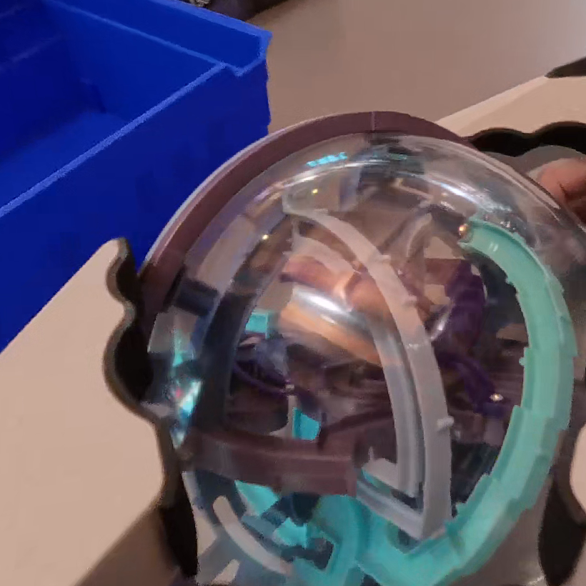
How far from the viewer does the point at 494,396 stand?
0.423ft

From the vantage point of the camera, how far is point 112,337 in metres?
0.102

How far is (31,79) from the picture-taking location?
43.0cm

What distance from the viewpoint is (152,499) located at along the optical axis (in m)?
0.074
